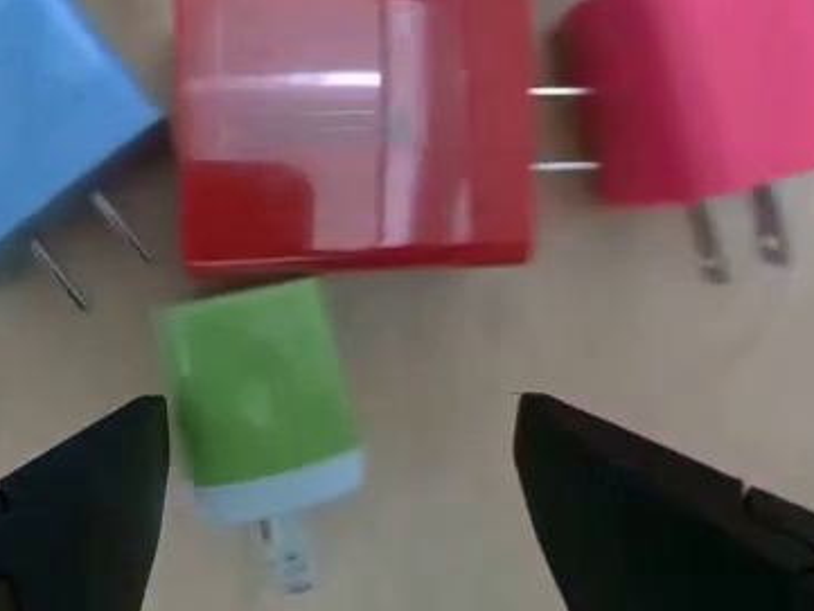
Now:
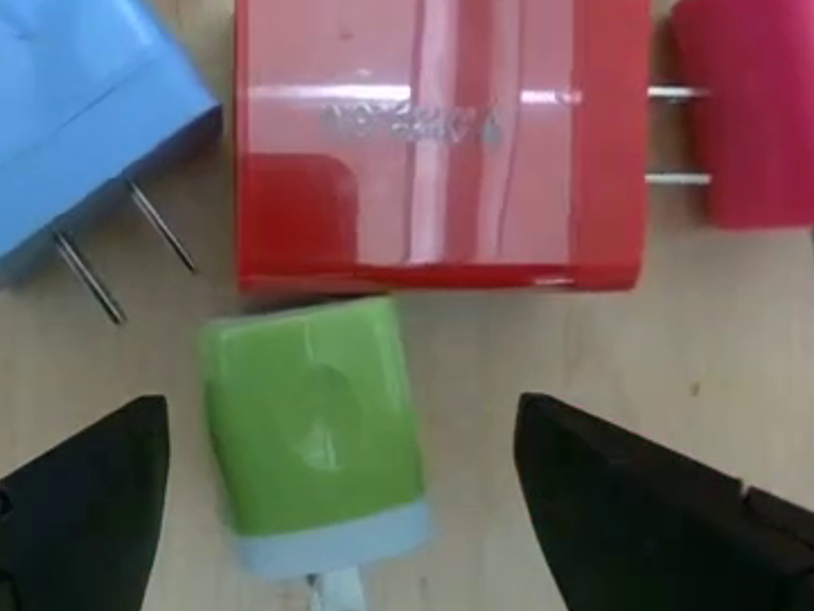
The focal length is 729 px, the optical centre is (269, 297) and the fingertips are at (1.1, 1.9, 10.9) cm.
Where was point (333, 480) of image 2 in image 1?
[277, 435]
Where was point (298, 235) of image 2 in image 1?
[240, 228]
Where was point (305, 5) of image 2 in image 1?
[237, 29]
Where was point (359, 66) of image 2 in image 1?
[288, 80]
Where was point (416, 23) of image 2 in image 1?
[334, 42]
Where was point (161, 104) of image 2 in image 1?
[111, 117]
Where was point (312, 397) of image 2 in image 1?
[255, 366]
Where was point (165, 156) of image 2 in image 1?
[118, 163]
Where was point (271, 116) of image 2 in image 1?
[212, 126]
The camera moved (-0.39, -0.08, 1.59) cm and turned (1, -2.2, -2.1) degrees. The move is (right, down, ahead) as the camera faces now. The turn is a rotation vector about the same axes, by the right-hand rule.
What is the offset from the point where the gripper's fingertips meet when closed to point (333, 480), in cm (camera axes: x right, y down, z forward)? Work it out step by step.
In image 1: (277, 435)
Lens distortion: small
With the camera's turn undone = (277, 435) rotated by (-1, 2.2, 2.1) degrees = (300, 449)
Disparity in x = 300 - 333 = -33 px
Pixels from centre = 300 - 269 = 31 px
Depth = (focal length × move right - pixels from centre × move ahead) / disparity = (729 × (-0.39) - 31 × 1.59) / (-33) = (-284.31 - 49.29) / (-33) = -333.6 / (-33) = 10.1 cm
Right of the camera = (x - centre x) × depth / focal length = (333 - 269) × 10.1 / 729 = 0.9 cm
Down from the camera = (y - centre y) × depth / focal length = (480 - 297) × 10.1 / 729 = 2.5 cm
From the fingertips = (right, down, depth) - fingertips = (0.9, 2.5, 10.1) - (1.1, 1.9, 10.9) = (-0.2, 0.6, -0.8) cm
Would closing now pinch that exact spot? yes
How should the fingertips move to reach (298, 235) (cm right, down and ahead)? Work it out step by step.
In image 1: (240, 228)
Lens distortion: small
With the camera's turn undone = (240, 228) rotated by (-1, 2.2, 2.1) degrees = (270, 240)
Disparity in x = 270 - 298 = -28 px
Pixels from centre = 270 - 269 = 1 px
Depth = (focal length × move right - pixels from centre × move ahead) / disparity = (729 × (-0.39) - 1 × 1.59) / (-28) = (-284.31 - 1.59) / (-28) = -285.9 / (-28) = 10.2 cm
Right of the camera = (x - centre x) × depth / focal length = (298 - 269) × 10.2 / 729 = 0.4 cm
Down from the camera = (y - centre y) × depth / focal length = (235 - 297) × 10.2 / 729 = -0.9 cm
From the fingertips = (right, down, depth) - fingertips = (0.4, -0.9, 10.2) - (1.1, 1.9, 10.9) = (-0.7, -2.8, -0.7) cm
Would closing now pinch that exact spot? no
